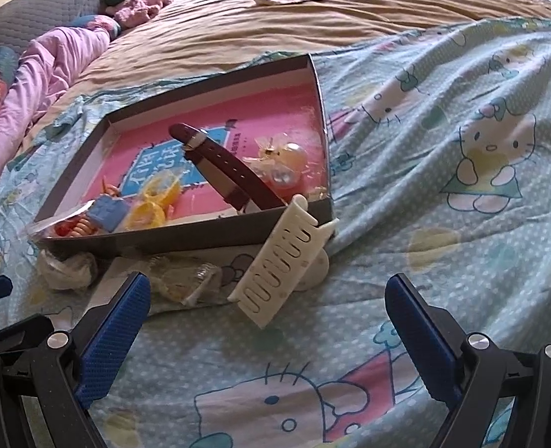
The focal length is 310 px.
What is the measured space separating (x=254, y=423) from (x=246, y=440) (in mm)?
11

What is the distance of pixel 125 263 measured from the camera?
225 mm

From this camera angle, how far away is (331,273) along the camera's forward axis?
0.19 m

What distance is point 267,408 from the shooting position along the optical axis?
140mm

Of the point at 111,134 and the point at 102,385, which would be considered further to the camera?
the point at 111,134

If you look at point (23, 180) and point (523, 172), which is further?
point (23, 180)

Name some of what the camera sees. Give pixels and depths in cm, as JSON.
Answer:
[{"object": "white comb", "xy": [281, 265], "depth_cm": 16.2}, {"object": "light blue cartoon-cat sheet", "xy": [495, 175], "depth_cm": 18.6}, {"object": "shallow dark box", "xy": [191, 235], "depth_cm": 20.1}, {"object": "maroon watch", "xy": [228, 165], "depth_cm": 19.3}]

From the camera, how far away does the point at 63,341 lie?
6.7 centimetres

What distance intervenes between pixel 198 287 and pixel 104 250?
10.7 centimetres

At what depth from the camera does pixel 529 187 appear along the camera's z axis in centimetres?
16.8

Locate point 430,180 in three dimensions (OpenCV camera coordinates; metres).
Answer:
(0.110, -0.029, 0.195)

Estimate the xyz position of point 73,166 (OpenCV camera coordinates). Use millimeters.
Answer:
(-254, -66, 318)

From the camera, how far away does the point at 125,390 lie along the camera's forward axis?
163 mm

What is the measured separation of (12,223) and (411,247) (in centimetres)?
52.5

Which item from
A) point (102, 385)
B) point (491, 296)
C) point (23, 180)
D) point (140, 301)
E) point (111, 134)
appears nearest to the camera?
point (102, 385)

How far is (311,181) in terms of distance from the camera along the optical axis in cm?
23.5

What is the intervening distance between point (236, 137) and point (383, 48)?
0.23 meters

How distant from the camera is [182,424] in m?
0.14
